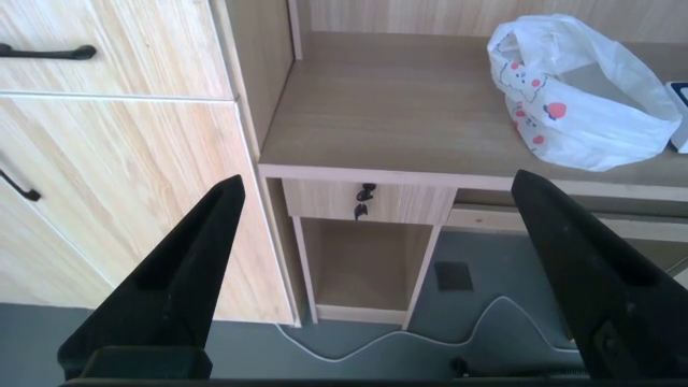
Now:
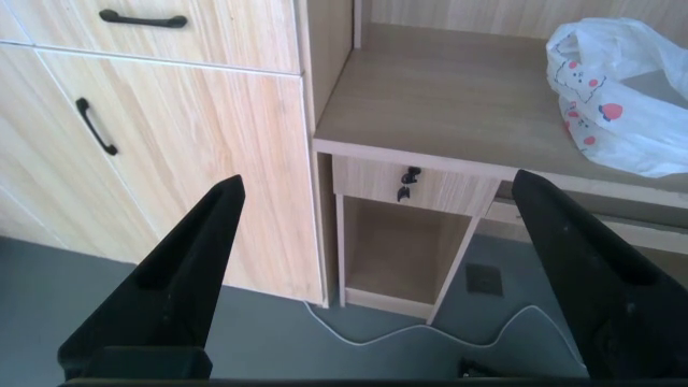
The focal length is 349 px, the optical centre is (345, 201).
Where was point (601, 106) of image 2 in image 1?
[546, 106]
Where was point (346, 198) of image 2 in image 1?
[303, 219]
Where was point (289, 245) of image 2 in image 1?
[250, 272]
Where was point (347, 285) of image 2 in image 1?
[318, 302]
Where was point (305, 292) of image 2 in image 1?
[275, 316]
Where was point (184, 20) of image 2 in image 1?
[92, 50]
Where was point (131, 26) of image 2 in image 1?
[30, 60]
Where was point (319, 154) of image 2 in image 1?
[268, 179]
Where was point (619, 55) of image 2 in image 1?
[557, 50]
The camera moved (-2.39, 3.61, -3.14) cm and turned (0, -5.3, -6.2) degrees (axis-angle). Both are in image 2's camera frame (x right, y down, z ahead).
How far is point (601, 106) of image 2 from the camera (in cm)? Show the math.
In image 1: (546, 106)
Lens distortion: small
Corrected for the turn = (546, 106) rotated by (0, 5.3, 6.2) degrees = (601, 126)
Shift in y = 126 - 106 = 20 px
Pixels from centre = 126 - 201 = -75 px
Depth = (focal length · move down - pixels from centre · move ahead) / shift = (349 · 3.61 - (-75) · (-3.14)) / 20 = (1259.89 - 235.5) / 20 = 1024.39 / 20 = 51.2 cm
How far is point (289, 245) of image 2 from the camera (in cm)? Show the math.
In image 1: (250, 272)
Lens distortion: small
Corrected for the turn = (250, 272) rotated by (0, 5.3, 6.2) degrees = (277, 262)
Shift in y = 262 - 245 = 17 px
Pixels from centre = 262 - 201 = 61 px
Depth = (focal length · move down - pixels from centre · move ahead) / shift = (349 · 3.61 - 61 · (-3.14)) / 17 = (1259.89 - (-191.54)) / 17 = 1451.43 / 17 = 85.4 cm
